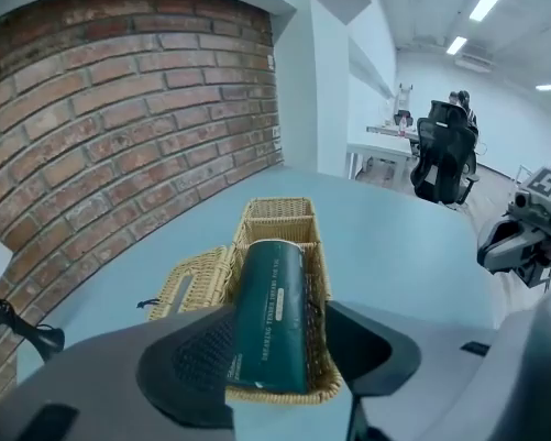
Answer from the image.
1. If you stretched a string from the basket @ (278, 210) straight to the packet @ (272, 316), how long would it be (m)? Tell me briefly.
Close to 0.233 m.
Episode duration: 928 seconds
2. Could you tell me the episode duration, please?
928 seconds
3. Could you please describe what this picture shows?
A gripper is reaching over a pale blue table towards a woven basket holding a dark green package, with a brick-patterned wall on the left and an office chair in the background.
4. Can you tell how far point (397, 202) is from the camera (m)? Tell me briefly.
The depth is 0.444 m.
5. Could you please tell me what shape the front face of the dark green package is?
It is roughly rectangular.
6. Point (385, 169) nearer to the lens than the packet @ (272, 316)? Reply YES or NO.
NO
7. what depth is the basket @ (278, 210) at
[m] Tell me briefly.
Estimated at 0.339 m.
